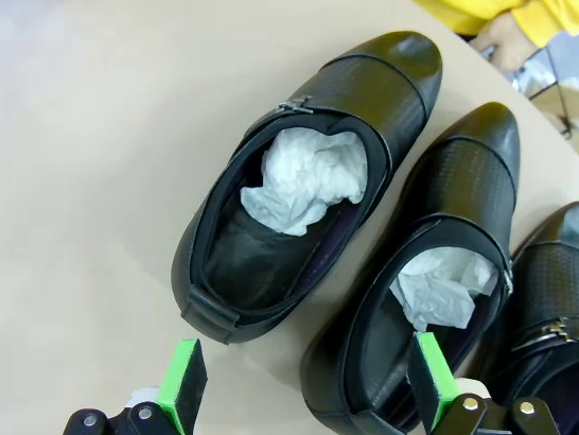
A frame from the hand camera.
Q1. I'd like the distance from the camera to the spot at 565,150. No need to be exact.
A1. 317 mm

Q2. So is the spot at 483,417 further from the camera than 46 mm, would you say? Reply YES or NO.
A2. YES

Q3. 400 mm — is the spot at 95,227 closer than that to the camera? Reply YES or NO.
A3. YES

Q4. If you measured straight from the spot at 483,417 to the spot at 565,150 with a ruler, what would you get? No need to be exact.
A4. 351 mm

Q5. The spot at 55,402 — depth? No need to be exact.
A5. 218 mm

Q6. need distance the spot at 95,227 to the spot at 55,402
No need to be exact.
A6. 132 mm

